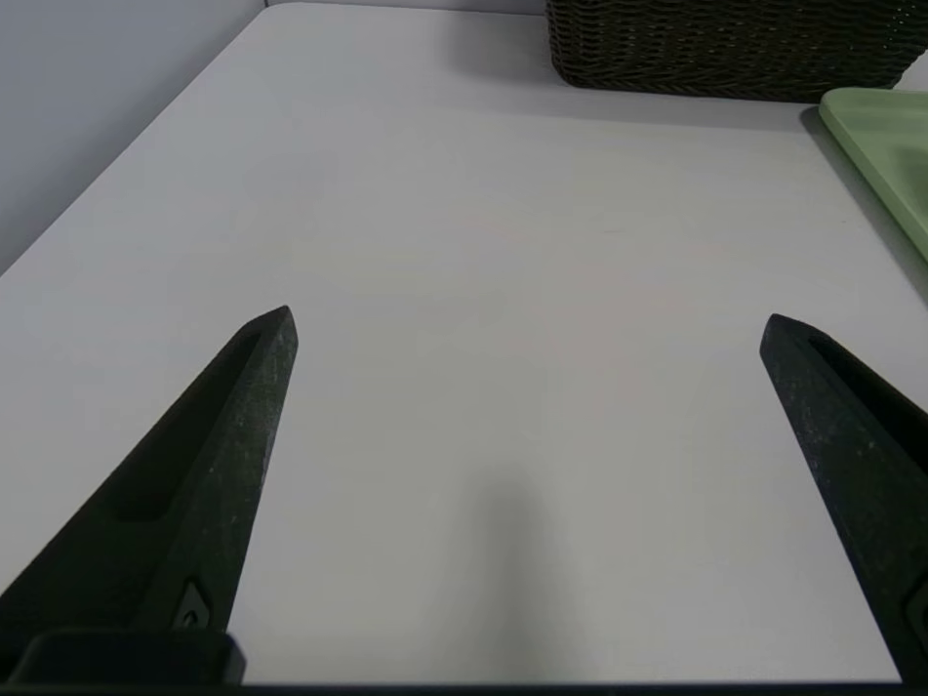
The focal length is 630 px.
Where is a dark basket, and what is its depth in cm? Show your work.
Location: (737, 45)
Edges: (551, 47), (926, 47)
Size in the image = 926 - 551 = 375 px
Real size ≈ 23.9 cm
Depth = focal length × real size / size in the image = 630 × 23.9 / 375 = 40.2 cm
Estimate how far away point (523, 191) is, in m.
0.339
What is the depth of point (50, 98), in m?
0.322
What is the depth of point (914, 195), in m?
0.346
